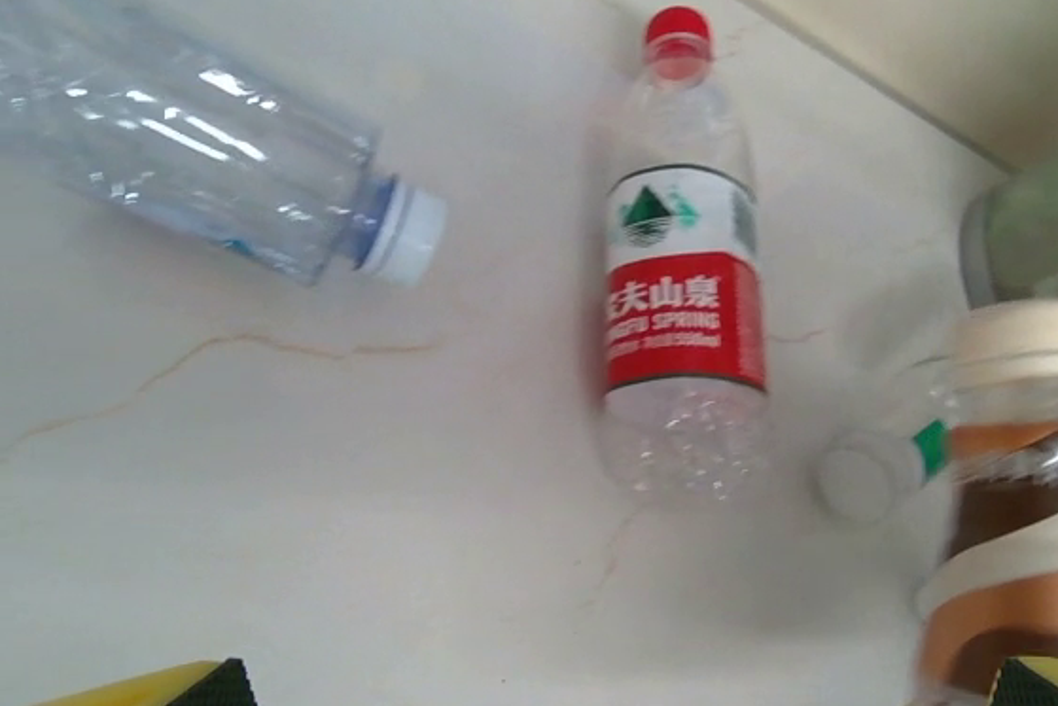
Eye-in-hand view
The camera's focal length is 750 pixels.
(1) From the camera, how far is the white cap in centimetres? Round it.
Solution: 23 cm.
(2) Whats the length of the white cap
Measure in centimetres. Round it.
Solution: 3 cm.
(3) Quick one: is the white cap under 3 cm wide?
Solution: Yes.
